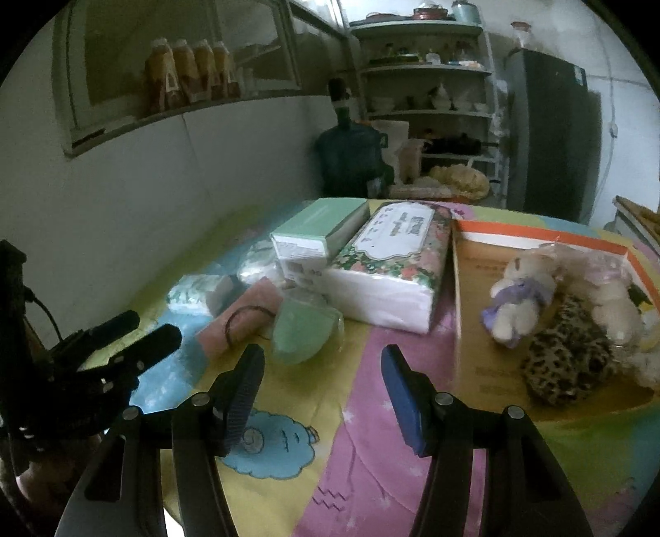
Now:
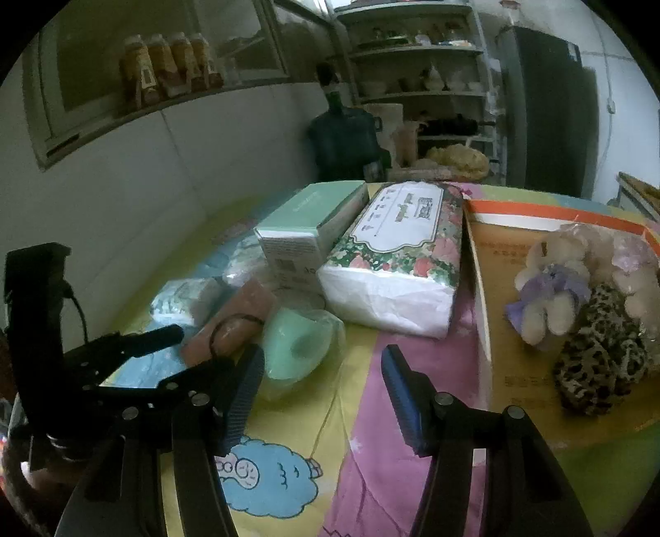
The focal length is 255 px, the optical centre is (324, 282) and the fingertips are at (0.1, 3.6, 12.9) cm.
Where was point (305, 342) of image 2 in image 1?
[308, 332]
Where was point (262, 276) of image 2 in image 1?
[274, 275]
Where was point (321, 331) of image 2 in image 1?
[324, 324]
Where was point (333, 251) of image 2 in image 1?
[338, 257]
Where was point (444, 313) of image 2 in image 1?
[425, 311]
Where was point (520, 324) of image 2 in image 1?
[492, 325]
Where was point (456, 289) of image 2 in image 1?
[435, 292]
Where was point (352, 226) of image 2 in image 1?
[354, 238]
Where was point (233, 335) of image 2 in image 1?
[246, 323]
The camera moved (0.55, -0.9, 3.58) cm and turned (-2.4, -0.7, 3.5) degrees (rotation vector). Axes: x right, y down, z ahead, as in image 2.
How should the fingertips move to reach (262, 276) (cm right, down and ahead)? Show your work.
Match in image 1: (274, 275)
Lens distortion: too large to triangulate
Estimated depth: about 24.3 cm
Right of the camera = (x - centre x) * depth / focal length = (262 - 324) * 24.3 / 255 = -5.9 cm
Down from the camera = (y - centre y) * depth / focal length = (276 - 282) * 24.3 / 255 = -0.6 cm
From the fingertips = (right, down, depth) - fingertips = (-5.9, -0.6, 24.3) - (0.1, 3.6, 12.9) = (-6.0, -4.2, 11.4) cm
Between the fingers? no
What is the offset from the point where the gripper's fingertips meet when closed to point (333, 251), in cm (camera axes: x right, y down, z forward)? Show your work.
Match in image 1: (338, 257)
Lens distortion: small
With the camera's turn undone = (338, 257) rotated by (2.4, 0.7, -3.5) degrees = (339, 245)
Shift in x = 339 - 333 = 6 px, too small to triangulate
Estimated depth: about 16.3 cm
Right of the camera = (x - centre x) * depth / focal length = (333 - 324) * 16.3 / 255 = 0.6 cm
Down from the camera = (y - centre y) * depth / focal length = (251 - 282) * 16.3 / 255 = -2.0 cm
From the fingertips = (right, down, depth) - fingertips = (0.6, -2.0, 16.3) - (0.1, 3.6, 12.9) = (0.5, -5.6, 3.4) cm
Between the fingers? no
